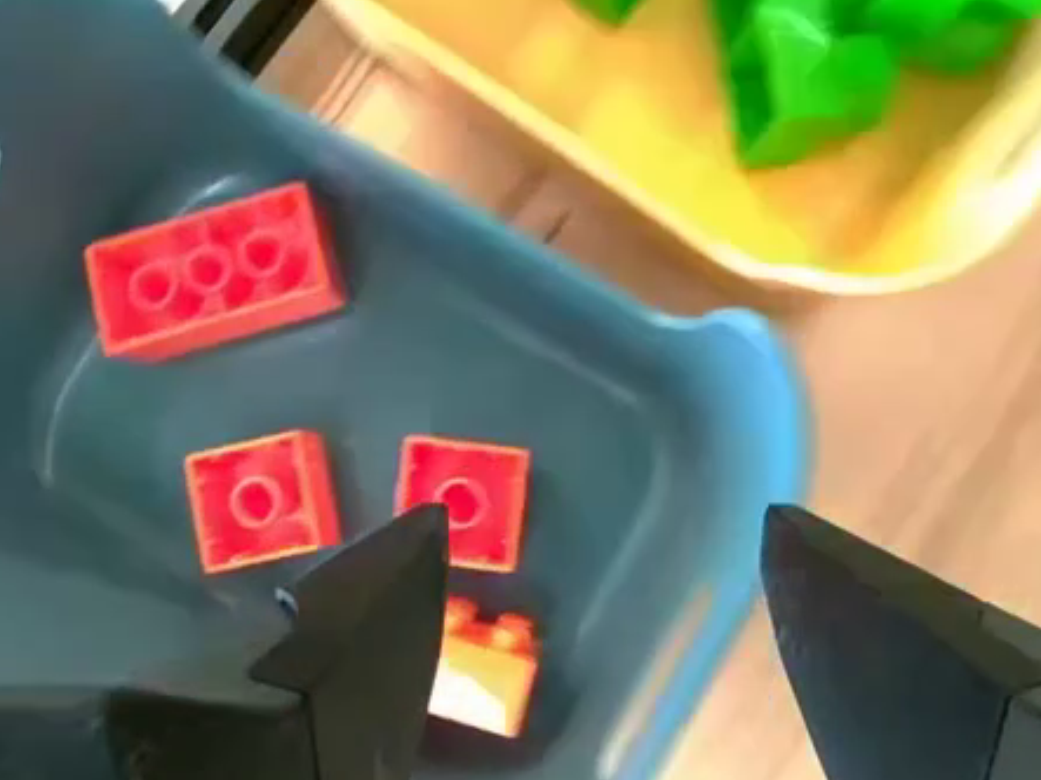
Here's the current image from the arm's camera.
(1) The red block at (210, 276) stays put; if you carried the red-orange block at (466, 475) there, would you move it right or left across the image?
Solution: left
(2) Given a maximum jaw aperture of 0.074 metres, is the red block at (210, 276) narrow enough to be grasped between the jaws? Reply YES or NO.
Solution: YES
